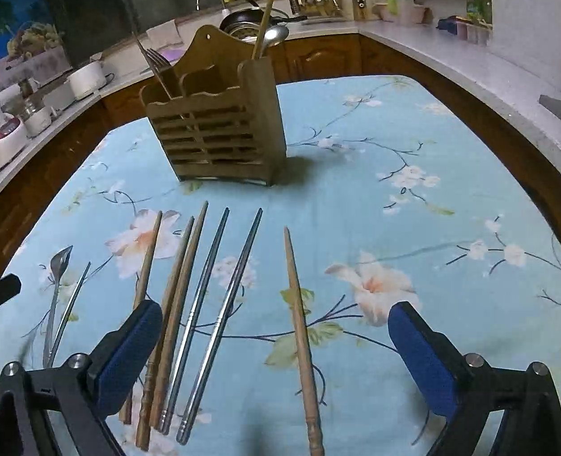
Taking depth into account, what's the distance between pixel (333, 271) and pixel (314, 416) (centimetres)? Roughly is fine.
11
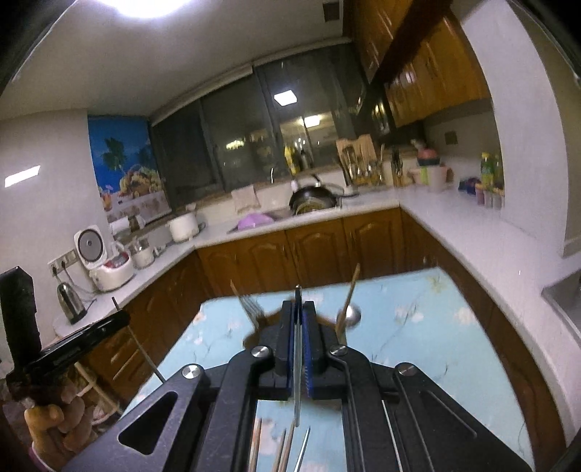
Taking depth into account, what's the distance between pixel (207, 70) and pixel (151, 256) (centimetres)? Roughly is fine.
172
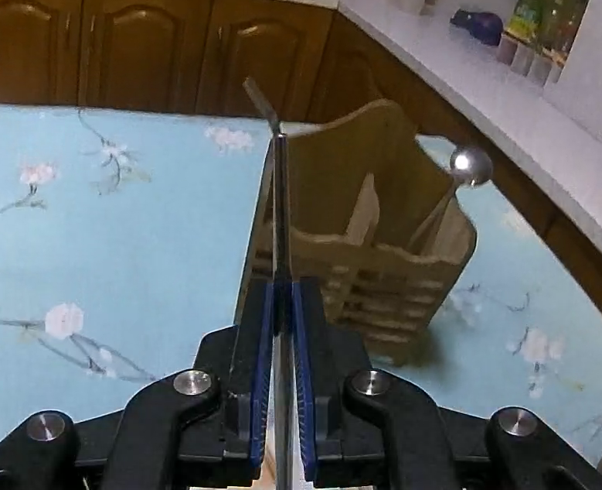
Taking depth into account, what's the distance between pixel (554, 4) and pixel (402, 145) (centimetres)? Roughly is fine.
117
